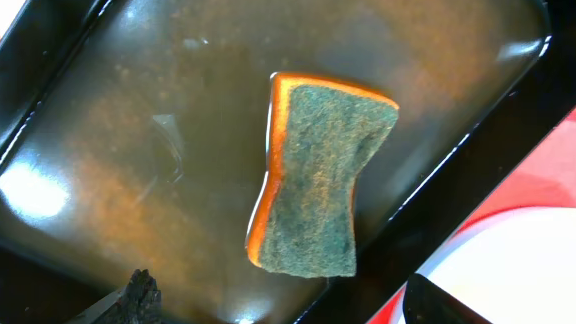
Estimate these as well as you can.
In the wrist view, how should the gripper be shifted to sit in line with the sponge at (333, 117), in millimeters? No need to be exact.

22 mm to the right, 35 mm up.

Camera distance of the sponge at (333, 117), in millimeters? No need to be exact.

134 mm.

